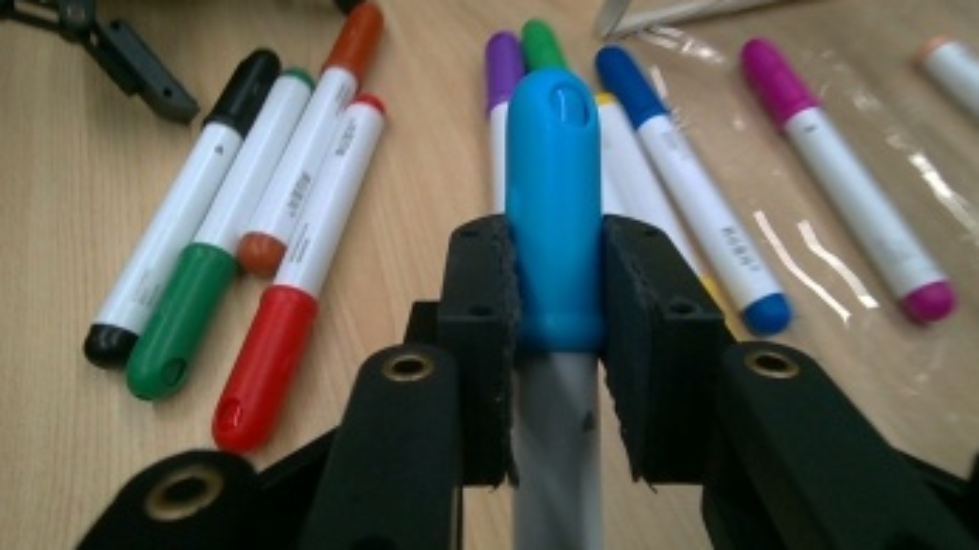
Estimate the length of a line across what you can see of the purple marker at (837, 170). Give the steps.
Actual size ≈ 13.0 cm
Edges: (748, 46), (942, 317)
Apparent size = √((942 - 748)² + (317 - 46)²) = 333 px
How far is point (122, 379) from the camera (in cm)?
18.0
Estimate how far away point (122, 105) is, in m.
0.245
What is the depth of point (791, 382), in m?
0.067
